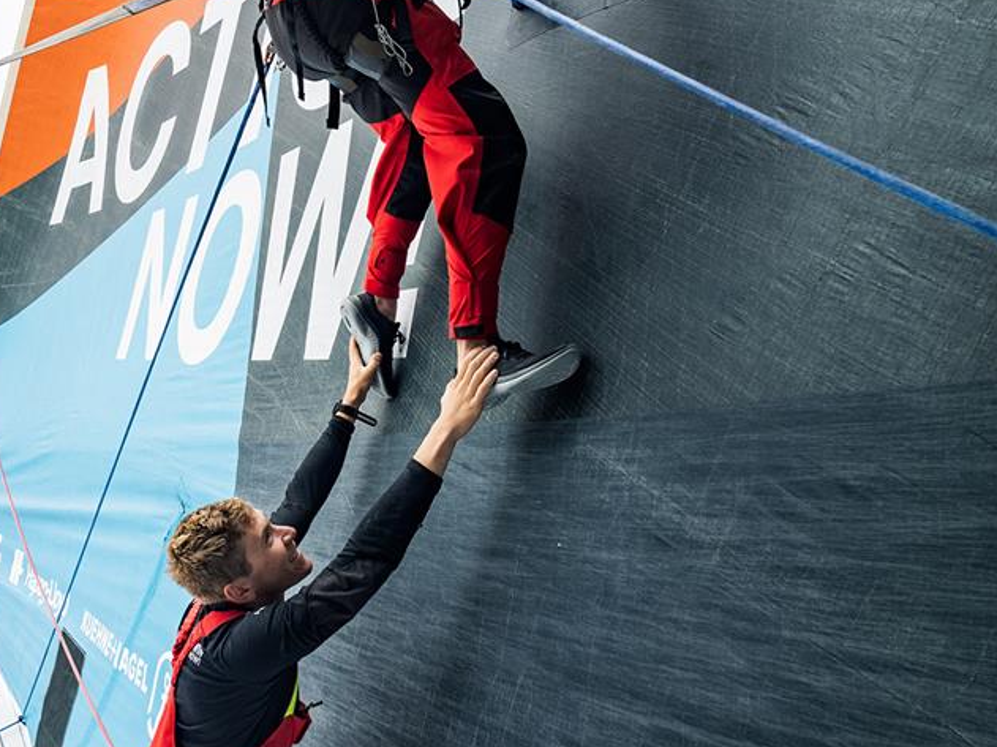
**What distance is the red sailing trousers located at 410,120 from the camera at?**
Approx. 3.51 m.

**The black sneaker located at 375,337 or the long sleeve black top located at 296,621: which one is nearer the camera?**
The long sleeve black top.

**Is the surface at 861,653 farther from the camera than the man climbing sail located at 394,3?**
No.

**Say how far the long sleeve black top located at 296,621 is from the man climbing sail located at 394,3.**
Approx. 1.35 m.

